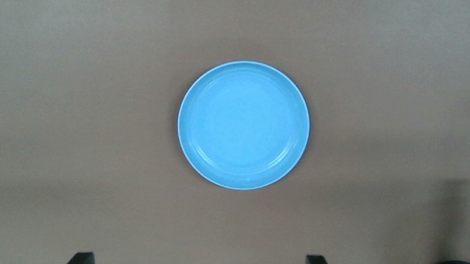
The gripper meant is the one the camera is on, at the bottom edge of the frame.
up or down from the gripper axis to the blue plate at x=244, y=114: Up.
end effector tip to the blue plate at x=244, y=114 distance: 39.9 centimeters.
